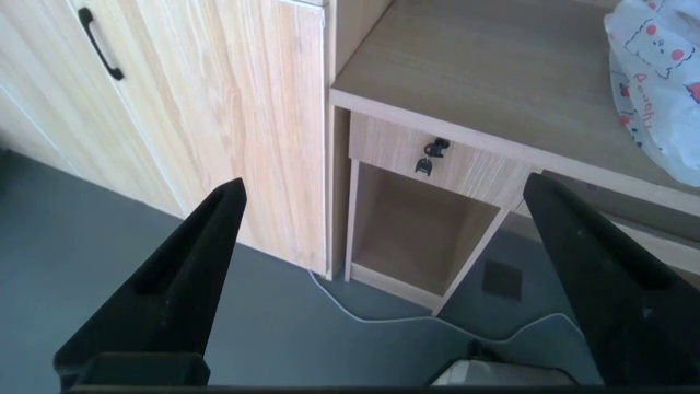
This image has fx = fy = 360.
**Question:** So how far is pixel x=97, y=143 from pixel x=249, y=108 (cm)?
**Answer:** Roughly 50.4 cm

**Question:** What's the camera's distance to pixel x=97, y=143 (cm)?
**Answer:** Roughly 83.9 cm

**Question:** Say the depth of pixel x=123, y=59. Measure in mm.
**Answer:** Roughly 591 mm

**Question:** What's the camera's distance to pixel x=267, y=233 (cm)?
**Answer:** Roughly 86.8 cm

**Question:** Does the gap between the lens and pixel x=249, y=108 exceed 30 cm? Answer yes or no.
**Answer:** Yes

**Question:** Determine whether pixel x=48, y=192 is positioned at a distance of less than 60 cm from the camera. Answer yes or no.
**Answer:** No

